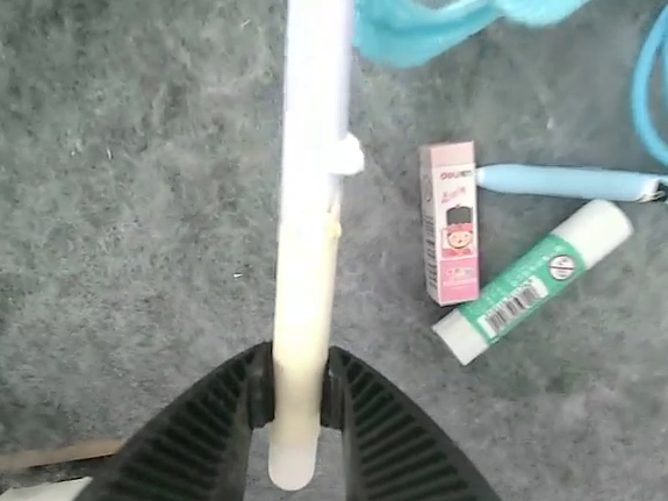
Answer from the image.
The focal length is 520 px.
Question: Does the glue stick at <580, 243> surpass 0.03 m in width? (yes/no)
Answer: No

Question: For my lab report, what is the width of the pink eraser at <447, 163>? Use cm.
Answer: About 2.0 cm

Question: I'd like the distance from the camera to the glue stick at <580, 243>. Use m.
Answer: About 0.201 m

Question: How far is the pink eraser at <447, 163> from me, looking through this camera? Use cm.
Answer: About 18.9 cm

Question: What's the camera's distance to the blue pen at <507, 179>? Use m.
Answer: About 0.202 m

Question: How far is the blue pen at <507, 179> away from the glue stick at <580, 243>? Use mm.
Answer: About 37 mm

